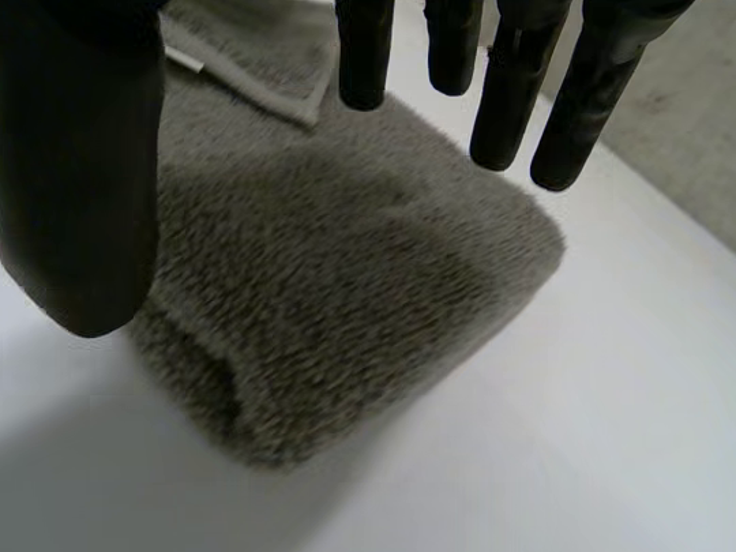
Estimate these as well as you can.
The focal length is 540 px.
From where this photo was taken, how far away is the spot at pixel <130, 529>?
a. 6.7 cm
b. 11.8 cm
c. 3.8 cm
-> b
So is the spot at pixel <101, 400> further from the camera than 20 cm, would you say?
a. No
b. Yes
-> a
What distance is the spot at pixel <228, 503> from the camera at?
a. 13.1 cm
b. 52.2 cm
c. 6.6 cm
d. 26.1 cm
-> a
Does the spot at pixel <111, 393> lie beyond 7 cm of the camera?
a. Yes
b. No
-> a
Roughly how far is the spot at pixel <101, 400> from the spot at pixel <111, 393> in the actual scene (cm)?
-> 0.3 cm.
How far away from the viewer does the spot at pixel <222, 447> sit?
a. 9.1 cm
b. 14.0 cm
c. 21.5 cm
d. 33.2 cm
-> b
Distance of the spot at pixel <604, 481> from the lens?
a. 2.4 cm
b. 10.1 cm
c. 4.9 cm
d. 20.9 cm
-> d
